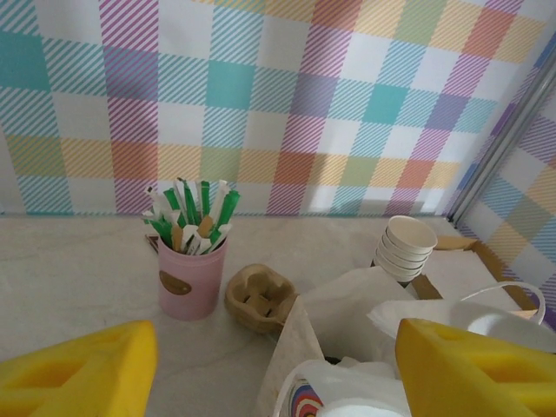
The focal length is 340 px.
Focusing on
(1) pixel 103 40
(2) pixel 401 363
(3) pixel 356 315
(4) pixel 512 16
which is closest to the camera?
(2) pixel 401 363

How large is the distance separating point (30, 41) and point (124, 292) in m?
0.432

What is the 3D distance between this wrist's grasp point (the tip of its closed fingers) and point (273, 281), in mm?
510

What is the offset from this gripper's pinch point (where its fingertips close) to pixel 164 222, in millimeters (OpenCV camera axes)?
(-151, -17, 380)

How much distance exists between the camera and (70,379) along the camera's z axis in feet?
0.209

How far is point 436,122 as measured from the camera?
825mm

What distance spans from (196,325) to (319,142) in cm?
46.8

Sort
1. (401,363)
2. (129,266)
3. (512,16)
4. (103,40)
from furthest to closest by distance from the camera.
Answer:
(512,16) > (129,266) > (103,40) > (401,363)

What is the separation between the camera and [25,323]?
51.2cm

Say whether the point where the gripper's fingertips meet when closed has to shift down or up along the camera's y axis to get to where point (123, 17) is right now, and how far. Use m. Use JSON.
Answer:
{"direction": "up", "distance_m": 0.344}

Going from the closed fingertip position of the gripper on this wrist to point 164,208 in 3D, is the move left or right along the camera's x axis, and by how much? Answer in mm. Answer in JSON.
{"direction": "left", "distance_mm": 150}

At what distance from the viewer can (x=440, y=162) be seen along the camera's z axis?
91.1cm

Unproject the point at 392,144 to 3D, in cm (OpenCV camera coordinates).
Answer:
(29.3, -16.0, 83.6)

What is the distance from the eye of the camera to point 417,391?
82mm

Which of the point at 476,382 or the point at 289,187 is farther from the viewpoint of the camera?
the point at 289,187

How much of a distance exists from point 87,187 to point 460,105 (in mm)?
869

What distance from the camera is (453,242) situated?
2.727 feet

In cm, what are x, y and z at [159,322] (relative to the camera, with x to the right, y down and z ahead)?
(-18.7, 18.6, 55.8)

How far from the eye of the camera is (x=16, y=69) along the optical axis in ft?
1.807

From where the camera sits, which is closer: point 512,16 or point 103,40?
point 103,40

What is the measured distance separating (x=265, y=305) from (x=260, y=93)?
40.5cm

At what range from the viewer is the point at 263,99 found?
2.244 feet

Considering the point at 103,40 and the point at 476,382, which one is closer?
the point at 476,382

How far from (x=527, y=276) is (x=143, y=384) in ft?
3.378

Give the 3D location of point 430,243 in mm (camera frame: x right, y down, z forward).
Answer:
(272, 59, 588)

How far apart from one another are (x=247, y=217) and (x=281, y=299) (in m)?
0.282

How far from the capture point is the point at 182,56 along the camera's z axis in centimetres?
60.0
